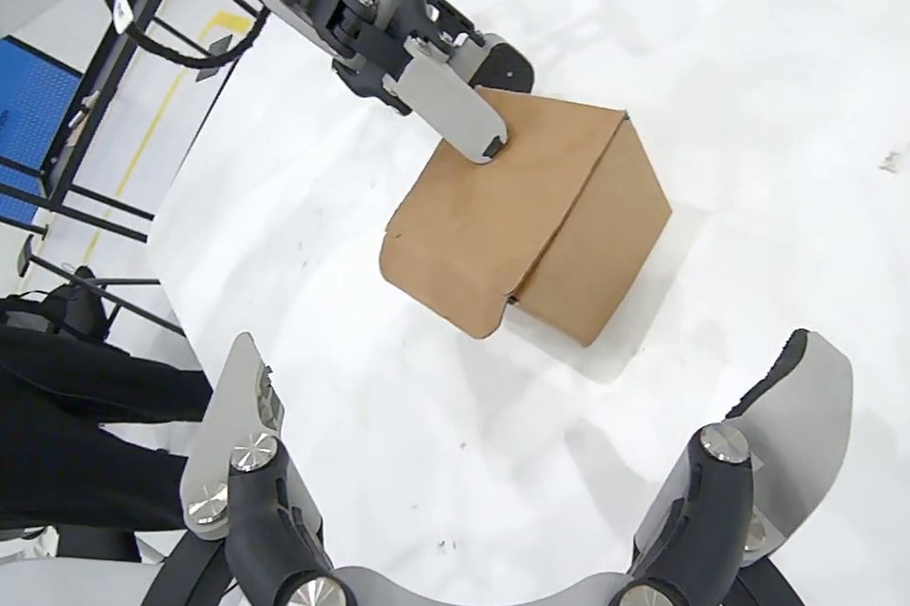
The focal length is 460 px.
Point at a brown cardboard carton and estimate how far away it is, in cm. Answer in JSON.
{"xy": [551, 228], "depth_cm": 16.8}
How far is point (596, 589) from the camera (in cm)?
6.2
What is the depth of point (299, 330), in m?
0.379
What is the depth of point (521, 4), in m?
0.332
